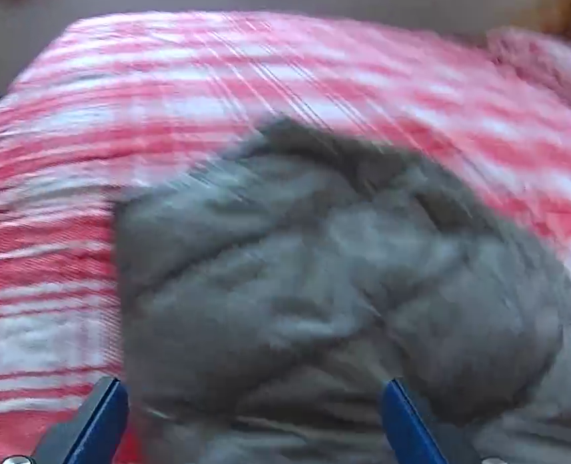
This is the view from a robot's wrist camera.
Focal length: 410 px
Looking at this photo, is the point at (64, 445) farther from the camera than the point at (509, 95)?
=> no
Looking at this photo, is the point at (412, 71) farther from the camera than the point at (366, 101)?
=> yes
Looking at this photo, is the point at (30, 71) farther from the camera than the point at (480, 55)?
=> no
Please report the distance between the lens and the point at (274, 35).
=> 963 mm
Tell me how far it is between the point at (366, 101) and the point at (412, 71).
=> 341 mm
how far is it the point at (274, 35) to the point at (30, 71)
=> 589 mm
